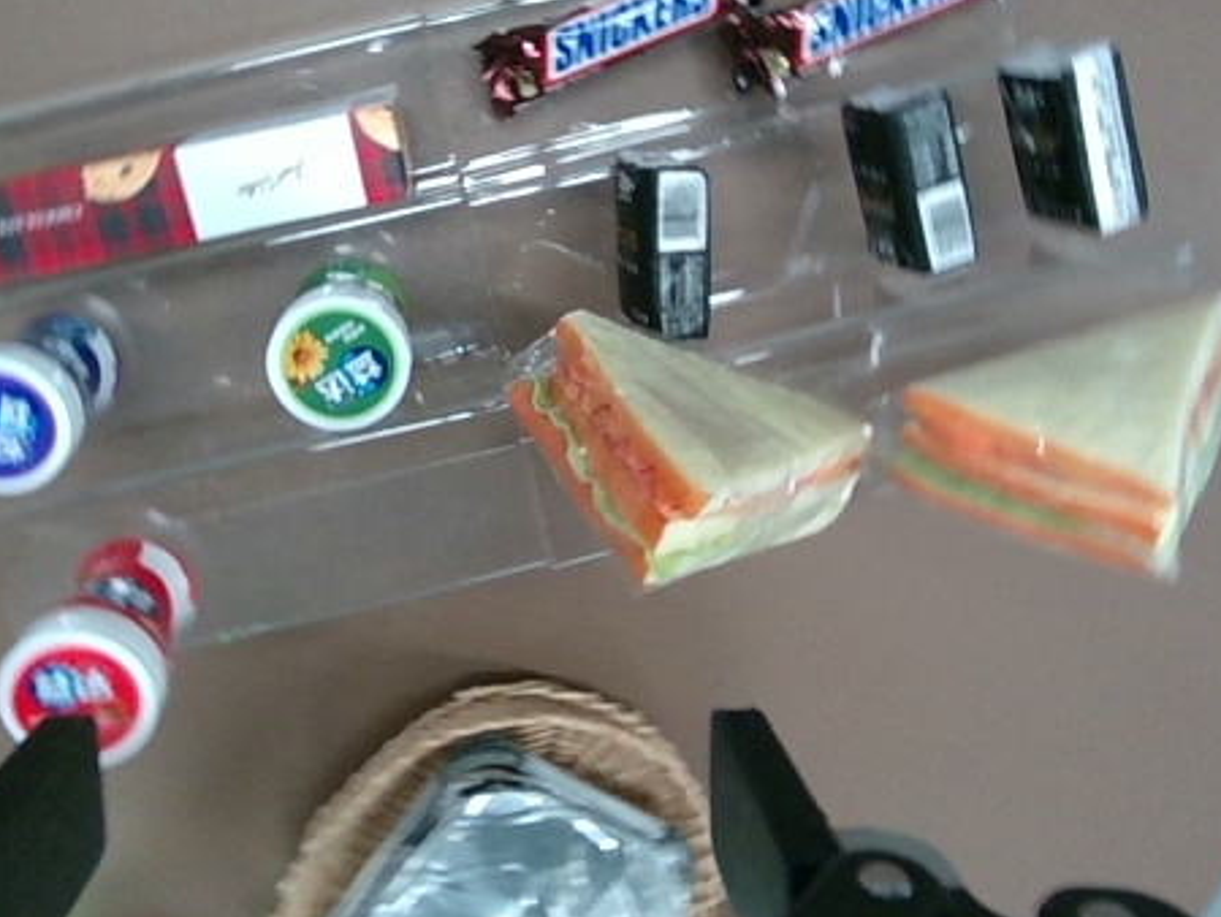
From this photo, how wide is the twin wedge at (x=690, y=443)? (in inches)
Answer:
5.3in
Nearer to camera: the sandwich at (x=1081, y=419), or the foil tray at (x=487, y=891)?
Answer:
The sandwich
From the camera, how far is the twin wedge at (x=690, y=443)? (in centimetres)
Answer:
34.1cm
